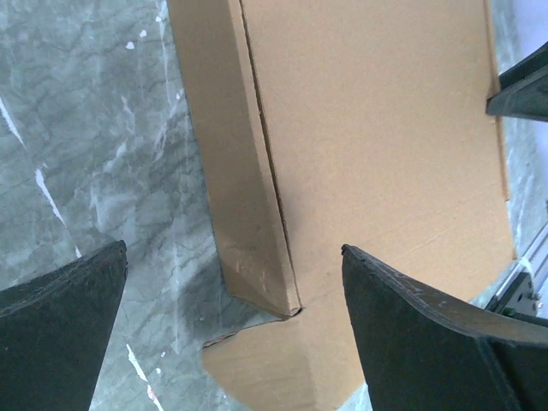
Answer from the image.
The surface at (253, 16) is how far from the camera? I need it in cm. Round it. Answer: 17 centimetres.
I want the one farther from the camera, the surface at (14, 288) or the surface at (138, 322). Answer: The surface at (138, 322).
Next: depth of the surface at (127, 101) minus depth of the surface at (52, 303). I need it in cm. Round it. Answer: 10 centimetres.
What's the as-the-crow-flies distance from the surface at (138, 322) to the surface at (189, 107)? I need it in cm. Round it. Answer: 12 centimetres.
Give the depth of the surface at (166, 119) relative to the camera. I need it in cm. Round it. Answer: 20 centimetres.
From where this photo was taken, how far away is the surface at (189, 107)? I need it in cm. Round it. Answer: 21 centimetres.
Distance, the surface at (52, 303) to the surface at (127, 101)? I need it in cm. Round it. Answer: 13 centimetres.
